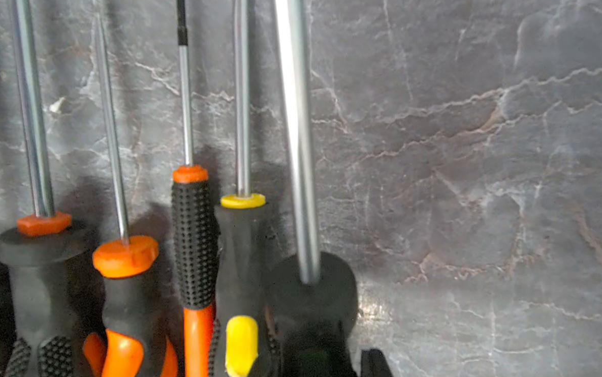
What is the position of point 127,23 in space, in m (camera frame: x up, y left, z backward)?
(0.050, 0.056, -0.114)

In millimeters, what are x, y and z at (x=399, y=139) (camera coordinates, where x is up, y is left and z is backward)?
(15, -33, -113)

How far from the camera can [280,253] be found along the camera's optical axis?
4.96 inches

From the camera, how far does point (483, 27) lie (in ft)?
0.34

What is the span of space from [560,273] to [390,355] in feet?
0.22

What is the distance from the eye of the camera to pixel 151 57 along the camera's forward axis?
116 mm

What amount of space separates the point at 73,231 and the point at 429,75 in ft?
0.42

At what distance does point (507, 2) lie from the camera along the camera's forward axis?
3.97 inches

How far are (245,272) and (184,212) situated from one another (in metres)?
0.03

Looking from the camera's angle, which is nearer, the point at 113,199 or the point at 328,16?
the point at 328,16

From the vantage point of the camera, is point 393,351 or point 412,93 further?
point 393,351

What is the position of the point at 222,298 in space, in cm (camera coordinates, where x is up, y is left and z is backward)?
(-3.3, 2.5, -11.2)

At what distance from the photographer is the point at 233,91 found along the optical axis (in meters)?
0.12

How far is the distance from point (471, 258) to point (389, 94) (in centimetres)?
6.2

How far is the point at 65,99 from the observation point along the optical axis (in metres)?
0.12

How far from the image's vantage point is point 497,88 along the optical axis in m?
0.11

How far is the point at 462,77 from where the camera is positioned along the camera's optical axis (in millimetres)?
107

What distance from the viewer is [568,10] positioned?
0.10 meters

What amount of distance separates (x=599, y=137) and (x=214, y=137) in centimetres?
12.7

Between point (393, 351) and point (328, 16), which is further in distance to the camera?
point (393, 351)

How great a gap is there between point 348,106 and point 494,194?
5.7cm
